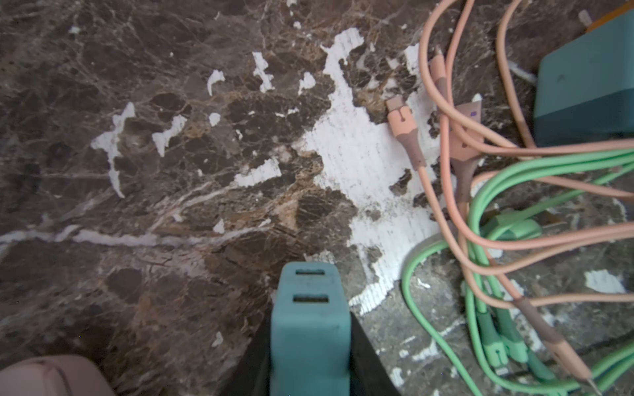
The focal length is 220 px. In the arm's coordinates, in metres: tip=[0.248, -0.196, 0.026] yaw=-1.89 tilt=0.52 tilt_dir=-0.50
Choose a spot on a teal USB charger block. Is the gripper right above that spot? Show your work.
Teal USB charger block: at (311, 322)
Spot straight below the gripper: (310, 322)
Gap right in the picture ~ -0.002 m
Gap up in the picture ~ 0.013 m
Picture right, in the arm's axes = (cos(yaw), sin(yaw)) = (cos(-1.89), sin(-1.89)) = (-0.314, -0.949)
Picture up, in the arm's axes = (-sin(yaw), cos(yaw)) = (0.949, -0.314)
Move = gap right * picture right + gap up * picture up = -0.002 * (-0.314, -0.949) + 0.013 * (0.949, -0.314) = (0.013, -0.002) m
Target = tip + move = (0.248, -0.196) + (0.013, -0.002) = (0.261, -0.198) m
Distance to move = sqrt(0.013**2 + (-0.002)**2) = 0.013 m
Lined up (within 0.02 m)? 0.013 < 0.02, so yes
